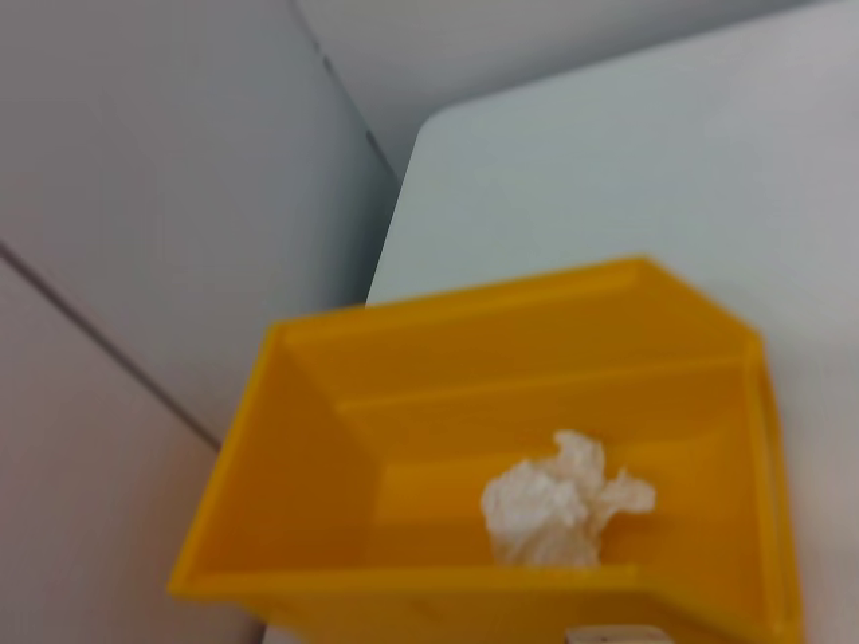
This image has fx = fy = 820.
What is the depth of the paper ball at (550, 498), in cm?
34.9
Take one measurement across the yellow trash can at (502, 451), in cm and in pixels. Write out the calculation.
Real span ~ 21.9 cm
Edges: (223, 451), (781, 451)
Span in pixels = 781 - 223 = 558 px
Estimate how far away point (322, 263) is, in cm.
56.6
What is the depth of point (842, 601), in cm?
31.1
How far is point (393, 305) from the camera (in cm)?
35.3
